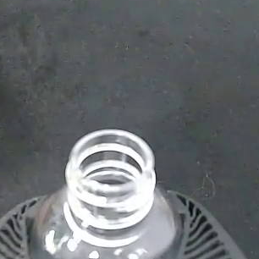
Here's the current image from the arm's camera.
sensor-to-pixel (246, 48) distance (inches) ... 10
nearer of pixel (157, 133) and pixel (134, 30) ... pixel (157, 133)
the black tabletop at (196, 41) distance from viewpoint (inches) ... 10
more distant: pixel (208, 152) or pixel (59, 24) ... pixel (59, 24)
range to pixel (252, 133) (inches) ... 9
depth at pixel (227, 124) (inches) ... 9
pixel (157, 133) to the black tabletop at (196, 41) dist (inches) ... 3
